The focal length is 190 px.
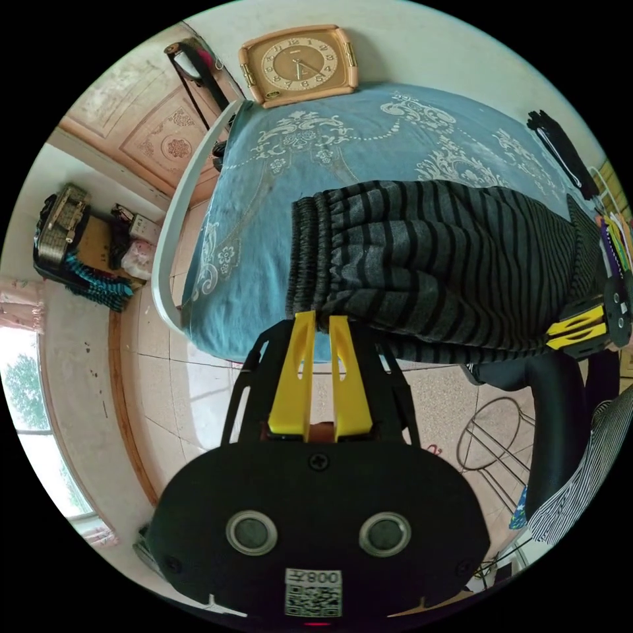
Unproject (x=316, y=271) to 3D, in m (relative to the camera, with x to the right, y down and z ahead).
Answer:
(-0.004, -0.064, 0.230)

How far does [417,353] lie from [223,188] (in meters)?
0.57

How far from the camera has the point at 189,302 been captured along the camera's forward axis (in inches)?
13.01

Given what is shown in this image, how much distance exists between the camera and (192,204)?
3.968 ft

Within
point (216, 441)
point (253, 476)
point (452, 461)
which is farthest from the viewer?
point (216, 441)

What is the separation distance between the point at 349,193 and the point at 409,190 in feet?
0.29

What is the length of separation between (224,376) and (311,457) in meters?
1.11

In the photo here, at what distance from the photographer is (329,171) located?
0.32 m

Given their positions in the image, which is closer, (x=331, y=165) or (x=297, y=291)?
(x=297, y=291)

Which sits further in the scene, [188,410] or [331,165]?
[188,410]

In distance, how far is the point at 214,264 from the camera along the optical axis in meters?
0.34

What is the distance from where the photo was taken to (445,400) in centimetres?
72.1

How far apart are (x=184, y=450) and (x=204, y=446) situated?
297 mm

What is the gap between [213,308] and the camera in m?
0.33

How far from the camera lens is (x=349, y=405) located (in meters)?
0.07

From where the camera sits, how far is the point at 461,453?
664mm

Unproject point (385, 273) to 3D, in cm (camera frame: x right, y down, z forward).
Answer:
(7.0, -5.1, 18.7)
